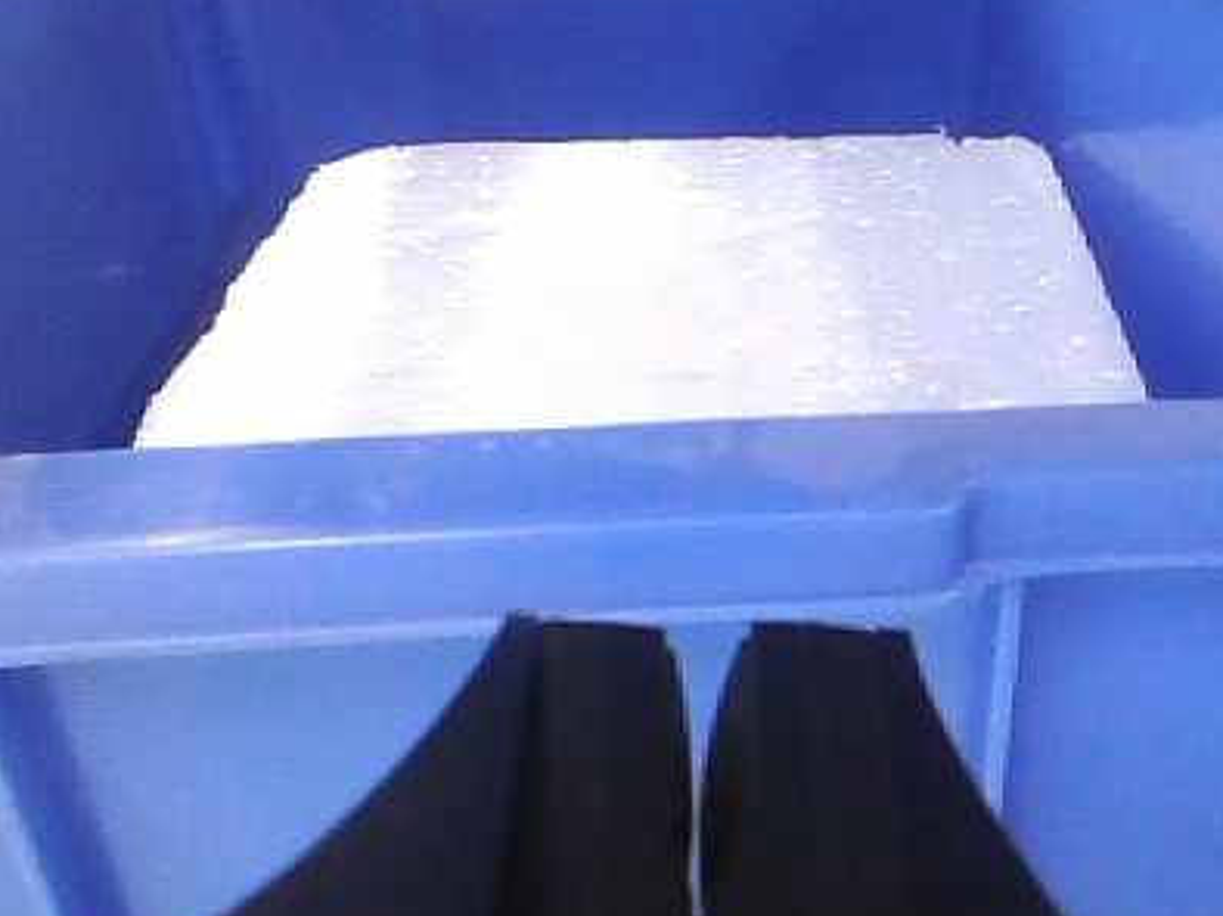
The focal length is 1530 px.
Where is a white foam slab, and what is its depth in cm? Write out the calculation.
Position in the image: (665, 287)
Opposite edges: (220, 301), (1095, 258)
Apparent size = sqrt((1095 - 220)^2 + (301 - 258)^2) = 876 px
True size ≈ 24.3 cm
Depth = focal length * true size / apparent size = 1530 * 24.3 / 876 = 42.4 cm
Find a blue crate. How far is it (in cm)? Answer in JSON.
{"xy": [479, 535], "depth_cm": 17.2}
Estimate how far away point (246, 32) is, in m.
0.63
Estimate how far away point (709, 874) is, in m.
0.09
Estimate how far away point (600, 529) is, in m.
0.17
